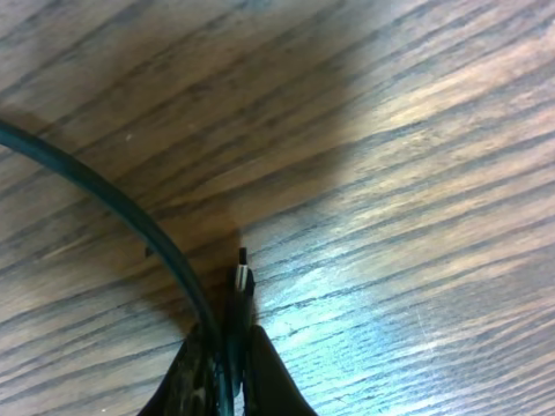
is point (126, 355) closer than 0.2 meters to the camera Yes.
is point (184, 20) closer than 0.2 meters to the camera Yes.
is point (162, 71) closer than 0.048 meters to the camera No.
is point (333, 195) closer than 0.2 meters to the camera Yes.
is point (227, 272) closer than 0.06 meters to the camera No.
is point (20, 164) closer than 0.2 meters to the camera Yes.
Give the 3D distance separating point (227, 272) and point (241, 287). Answer in m. Tell me briefly. I get 0.005 meters.
